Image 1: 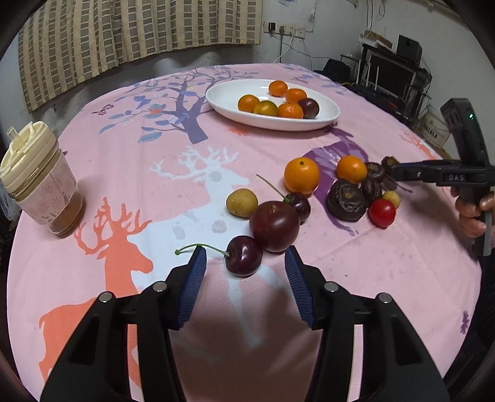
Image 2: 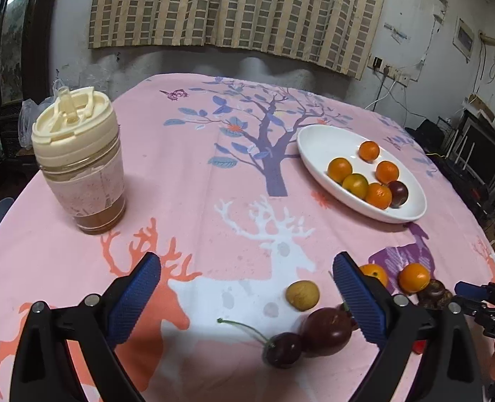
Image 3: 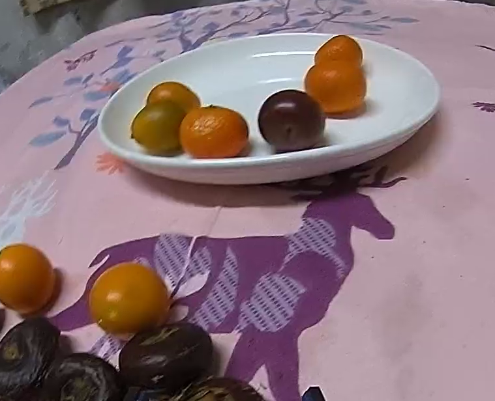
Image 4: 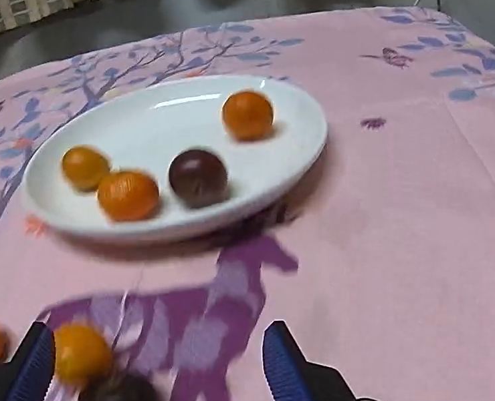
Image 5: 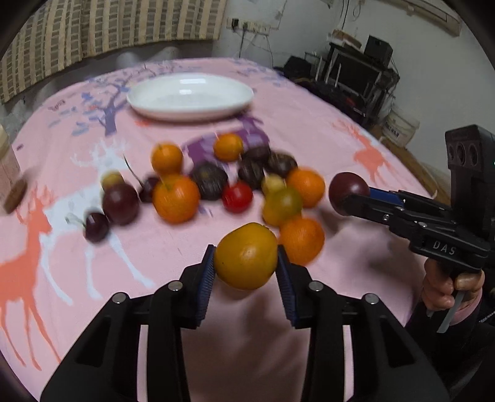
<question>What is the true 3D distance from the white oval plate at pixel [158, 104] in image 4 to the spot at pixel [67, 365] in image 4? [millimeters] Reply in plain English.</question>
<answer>Around 316mm.</answer>
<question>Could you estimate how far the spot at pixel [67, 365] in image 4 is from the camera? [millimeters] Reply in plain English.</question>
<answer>167mm, roughly.</answer>
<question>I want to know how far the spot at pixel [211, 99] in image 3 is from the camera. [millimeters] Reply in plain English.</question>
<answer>352mm from the camera.</answer>
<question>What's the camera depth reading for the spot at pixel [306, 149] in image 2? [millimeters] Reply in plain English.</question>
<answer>Its depth is about 339mm.</answer>
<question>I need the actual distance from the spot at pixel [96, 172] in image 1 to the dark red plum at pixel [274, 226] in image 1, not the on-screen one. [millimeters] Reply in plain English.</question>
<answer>Somewhere around 248mm.</answer>
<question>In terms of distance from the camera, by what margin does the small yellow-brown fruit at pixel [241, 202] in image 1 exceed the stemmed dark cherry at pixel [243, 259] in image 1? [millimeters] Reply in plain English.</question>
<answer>I'd say 36mm.</answer>
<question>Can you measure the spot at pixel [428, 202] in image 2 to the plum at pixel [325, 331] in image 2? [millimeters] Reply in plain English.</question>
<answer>Estimated: 386mm.</answer>
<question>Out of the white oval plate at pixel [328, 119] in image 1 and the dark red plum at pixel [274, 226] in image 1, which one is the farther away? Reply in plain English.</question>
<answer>The white oval plate sits farther back.</answer>
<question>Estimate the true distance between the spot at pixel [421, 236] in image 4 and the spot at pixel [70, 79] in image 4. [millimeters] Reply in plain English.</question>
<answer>roughly 578mm</answer>
